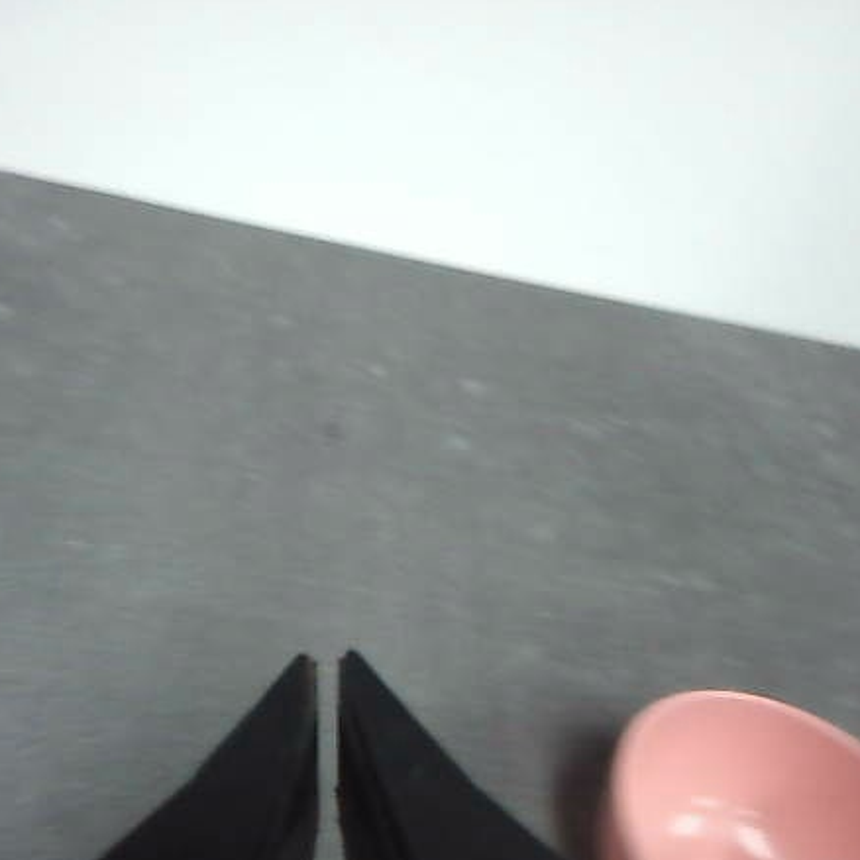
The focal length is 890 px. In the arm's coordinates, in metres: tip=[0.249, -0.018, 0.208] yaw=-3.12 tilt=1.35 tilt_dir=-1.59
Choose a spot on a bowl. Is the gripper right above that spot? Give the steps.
Bowl: pixel (749, 813)
Going straight down, the gripper lands: below the image
Gap right in the image: about 0.194 m
Gap up in the image: about 0.125 m
Image right, in the arm's axes = (cos(yaw), sin(yaw)) = (cos(-3.12), sin(-3.12)) = (-1.000, -0.022)
Image up, in the arm's axes = (-sin(yaw), cos(yaw)) = (0.022, -1.000)
Move = gap right * image right + gap up * image up = 0.194 * (-1.000, -0.022) + 0.125 * (0.022, -1.000) = (-0.191, -0.129) m
Goal = tip + move = (0.249, -0.018) + (-0.191, -0.129) = (0.058, -0.147) m
Distance to move = sqrt((-0.191)^2 + (-0.129)^2) = 0.230 m
Lined up (within 0.02 m)? 0.230 >= 0.02, so no
